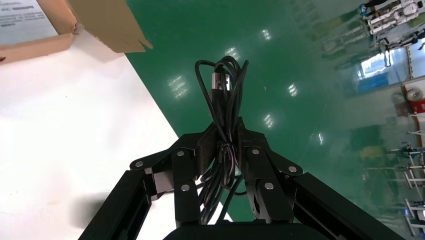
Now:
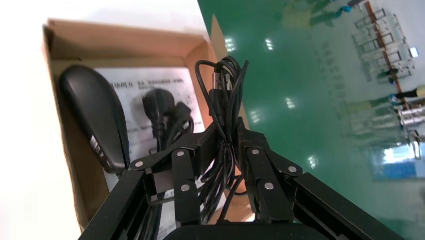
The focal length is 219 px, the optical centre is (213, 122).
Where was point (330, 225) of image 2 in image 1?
on the gripper
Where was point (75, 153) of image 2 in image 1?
out of view
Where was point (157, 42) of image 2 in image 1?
out of view
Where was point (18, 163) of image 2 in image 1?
out of view
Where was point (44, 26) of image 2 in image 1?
out of view
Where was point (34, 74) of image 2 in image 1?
out of view
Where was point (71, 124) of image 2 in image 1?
out of view
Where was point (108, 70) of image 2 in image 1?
out of view
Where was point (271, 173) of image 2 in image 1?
on the gripper
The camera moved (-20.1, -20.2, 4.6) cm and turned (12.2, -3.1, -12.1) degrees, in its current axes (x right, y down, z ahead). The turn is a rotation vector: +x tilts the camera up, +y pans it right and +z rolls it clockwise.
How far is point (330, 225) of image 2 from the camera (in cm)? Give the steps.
In image 1: it moves with the camera, so can't triangulate
Estimated depth ~ 8.0 cm
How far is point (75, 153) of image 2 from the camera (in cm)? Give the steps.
In image 1: out of view, so can't triangulate
Estimated depth ~ 21.1 cm
